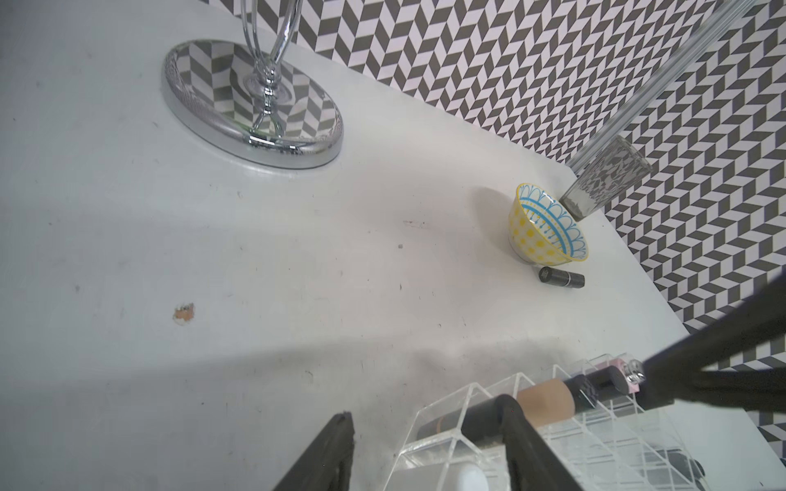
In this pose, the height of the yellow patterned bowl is 0.055m.
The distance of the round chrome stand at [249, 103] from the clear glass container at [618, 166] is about 0.559m.
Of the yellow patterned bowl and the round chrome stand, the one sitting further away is the yellow patterned bowl.
